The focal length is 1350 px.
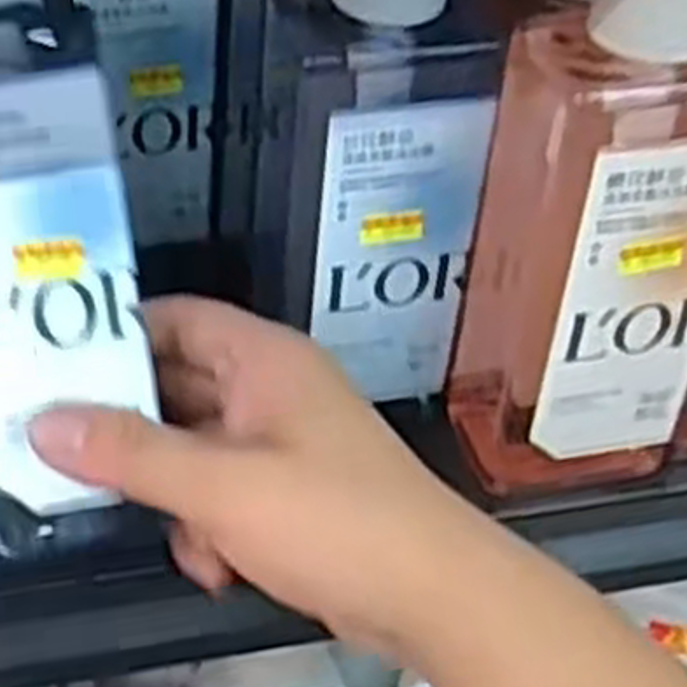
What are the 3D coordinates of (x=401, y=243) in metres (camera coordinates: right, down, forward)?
(0.019, -0.034, 0.461)

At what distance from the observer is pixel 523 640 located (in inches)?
14.63

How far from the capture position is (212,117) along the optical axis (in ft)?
1.739

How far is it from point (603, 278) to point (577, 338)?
0.026 metres

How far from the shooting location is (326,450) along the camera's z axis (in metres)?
0.401

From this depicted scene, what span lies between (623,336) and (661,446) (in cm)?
6.7

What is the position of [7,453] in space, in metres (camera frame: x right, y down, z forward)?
(-0.104, 0.034, 0.413)

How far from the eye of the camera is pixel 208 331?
17.43 inches

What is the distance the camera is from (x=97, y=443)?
398mm

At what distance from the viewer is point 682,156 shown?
41.2cm

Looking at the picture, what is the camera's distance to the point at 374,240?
1.496 ft

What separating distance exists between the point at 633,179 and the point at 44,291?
180 mm

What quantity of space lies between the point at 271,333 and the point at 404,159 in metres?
0.070

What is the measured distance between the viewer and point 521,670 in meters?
0.372

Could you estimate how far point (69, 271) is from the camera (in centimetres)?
41.0

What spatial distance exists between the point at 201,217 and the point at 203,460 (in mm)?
192

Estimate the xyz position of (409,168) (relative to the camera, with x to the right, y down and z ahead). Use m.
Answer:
(0.021, -0.056, 0.436)
